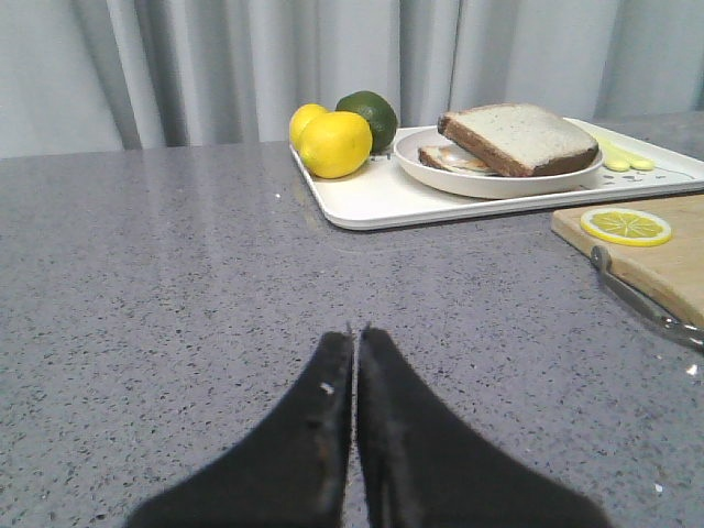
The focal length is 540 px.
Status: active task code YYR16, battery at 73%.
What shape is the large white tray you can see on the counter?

Rectangular with rounded corners

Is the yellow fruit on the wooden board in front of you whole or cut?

Cut

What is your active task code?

My active task code is YYR16.

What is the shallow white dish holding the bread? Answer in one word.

Plate

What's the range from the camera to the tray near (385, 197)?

49.3 centimetres

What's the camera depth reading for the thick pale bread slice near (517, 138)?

49.2 centimetres

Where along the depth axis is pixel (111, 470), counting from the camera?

22.2 centimetres

